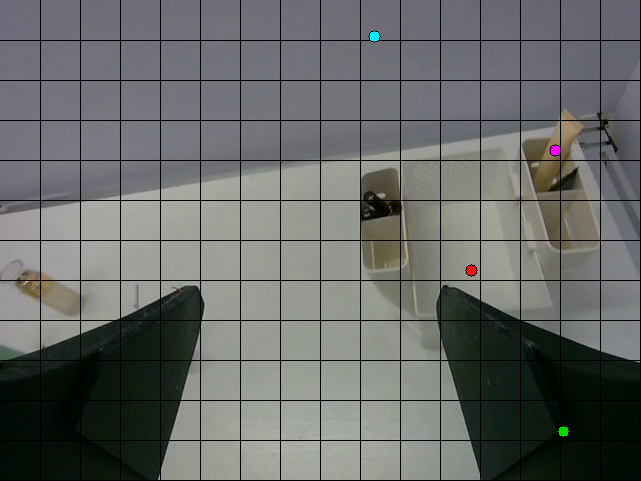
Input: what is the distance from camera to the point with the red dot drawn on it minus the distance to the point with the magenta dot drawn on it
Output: 105 mm
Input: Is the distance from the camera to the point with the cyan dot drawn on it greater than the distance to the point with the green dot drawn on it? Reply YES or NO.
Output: YES
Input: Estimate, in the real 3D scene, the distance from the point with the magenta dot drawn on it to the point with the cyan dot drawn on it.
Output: 258 mm
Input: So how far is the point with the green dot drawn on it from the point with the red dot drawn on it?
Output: 435 mm
